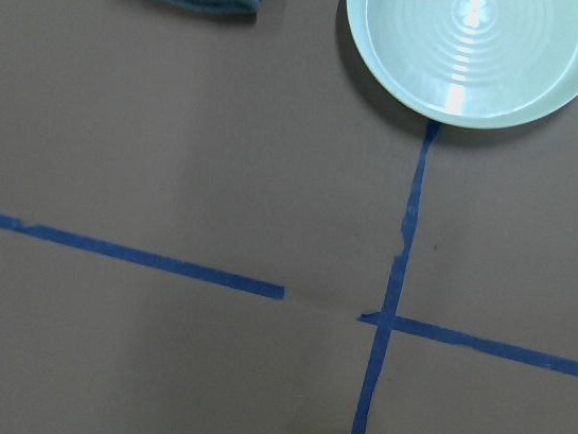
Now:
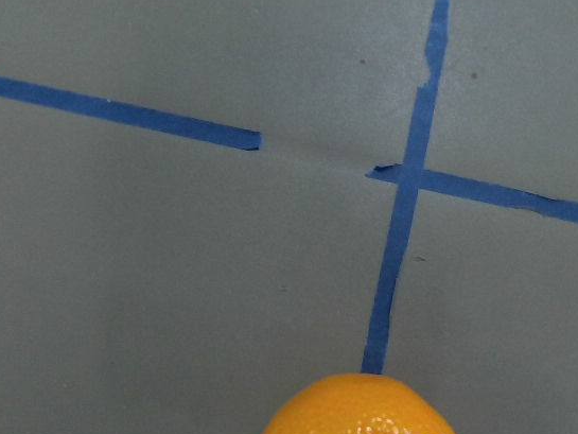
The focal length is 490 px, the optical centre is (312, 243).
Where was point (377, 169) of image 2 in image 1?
[363, 315]
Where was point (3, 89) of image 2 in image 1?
[114, 252]
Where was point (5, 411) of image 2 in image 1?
out of view
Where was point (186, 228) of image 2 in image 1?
[234, 352]
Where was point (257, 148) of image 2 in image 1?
[282, 297]
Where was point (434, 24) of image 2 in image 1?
[409, 208]
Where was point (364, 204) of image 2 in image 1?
[353, 339]
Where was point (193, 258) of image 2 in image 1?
[239, 372]
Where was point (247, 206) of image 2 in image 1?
[275, 338]
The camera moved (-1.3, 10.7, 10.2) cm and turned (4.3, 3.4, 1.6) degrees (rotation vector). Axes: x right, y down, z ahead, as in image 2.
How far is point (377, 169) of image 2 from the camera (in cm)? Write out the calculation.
In image 1: (363, 315)
Lens distortion: small
Corrected for the turn = (363, 315) rotated by (-4.3, -3.4, -1.6) degrees = (337, 352)
Parallax in y = 352 - 169 = 183 px
Pixels from centre = 352 - 243 = 109 px
Depth = (focal length * move down - pixels from centre * move ahead) / parallax = (490 * 10.7 - 109 * 10.2) / 183 = (5243 - 1111.8) / 183 = 4131.2 / 183 = 22.6 cm
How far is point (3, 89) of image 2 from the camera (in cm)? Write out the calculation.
In image 1: (114, 252)
Lens distortion: small
Corrected for the turn = (114, 252) rotated by (-4.3, -3.4, -1.6) degrees = (79, 296)
Parallax in y = 296 - 89 = 207 px
Pixels from centre = 296 - 243 = 53 px
Depth = (focal length * move down - pixels from centre * move ahead) / parallax = (490 * 10.7 - 53 * 10.2) / 207 = (5243 - 540.6) / 207 = 4702.4 / 207 = 22.7 cm
